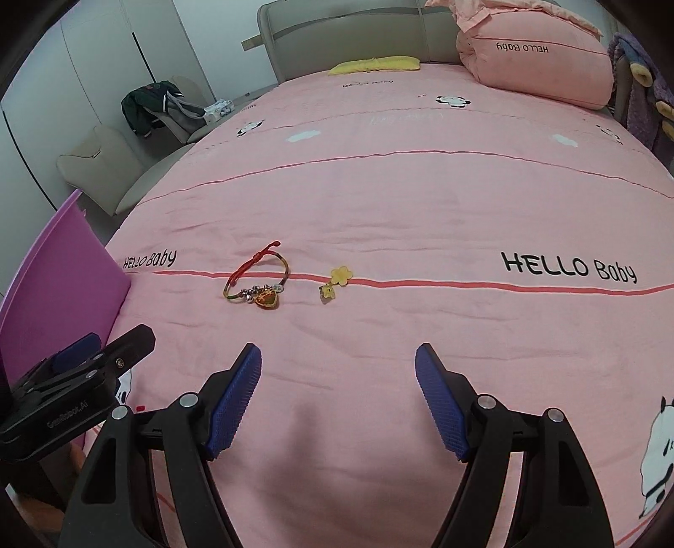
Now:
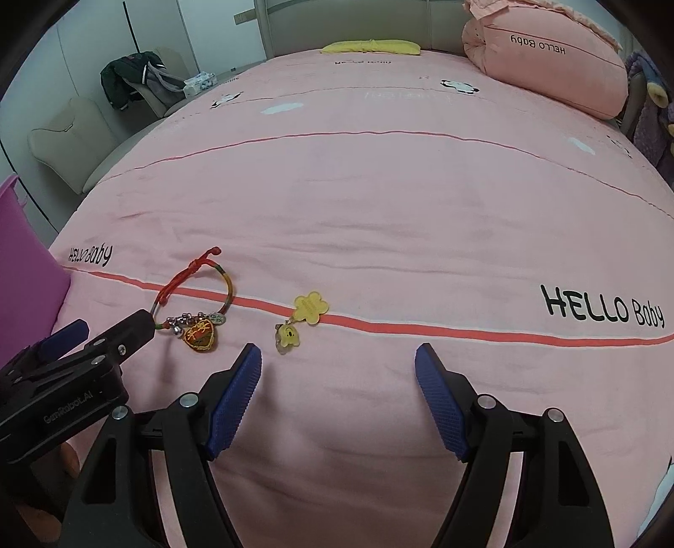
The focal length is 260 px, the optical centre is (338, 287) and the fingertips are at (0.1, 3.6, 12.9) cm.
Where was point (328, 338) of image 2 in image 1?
[353, 292]
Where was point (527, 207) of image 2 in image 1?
[498, 200]
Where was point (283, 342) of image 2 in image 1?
[325, 295]
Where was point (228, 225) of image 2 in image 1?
[276, 229]
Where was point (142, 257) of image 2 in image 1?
[207, 256]
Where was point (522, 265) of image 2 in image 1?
[488, 240]
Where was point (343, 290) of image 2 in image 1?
[361, 264]
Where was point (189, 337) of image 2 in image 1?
[259, 300]
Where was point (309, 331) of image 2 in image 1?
[341, 289]
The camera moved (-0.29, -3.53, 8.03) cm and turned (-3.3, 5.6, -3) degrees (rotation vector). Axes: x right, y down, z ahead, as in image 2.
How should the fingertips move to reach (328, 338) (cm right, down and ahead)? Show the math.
Same point in image 1: (353, 292)
Lens distortion: small
Corrected for the turn = (353, 292) rotated by (3.3, -5.6, 3) degrees = (328, 277)
Parallax in y = 277 − 338 = -61 px
Pixels from centre = 277 − 287 = -10 px
Depth = (focal length × move down − pixels from centre × move ahead) / parallax = (260 × (-3.53) − (-10) × 8.03) / (-61) = (-917.8 − (-80.3)) / (-61) = -837.5 / (-61) = 13.7 cm
Right of the camera = (x − centre x) × depth / focal length = (328 − 338) × 13.7 / 260 = -0.5 cm
Down from the camera = (y − centre y) × depth / focal length = (338 − 287) × 13.7 / 260 = 2.7 cm
Offset = (right, down, depth) − fingertips = (-0.5, 2.7, 13.7) − (0.1, 3.6, 12.9) = (-0.6, -0.9, 0.8) cm
Between the fingers? maybe
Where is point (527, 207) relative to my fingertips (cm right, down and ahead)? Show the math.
Same point in image 1: (498, 200)
Lens distortion: too large to triangulate
Estimated depth ≈ 17.4 cm
Right of the camera ≈ 16.4 cm
Down from the camera ≈ -7.0 cm
Offset = (right, down, depth) − fingertips = (16.4, -7.0, 17.4) − (0.1, 3.6, 12.9) = (16.3, -10.6, 4.5) cm
Between the fingers? no
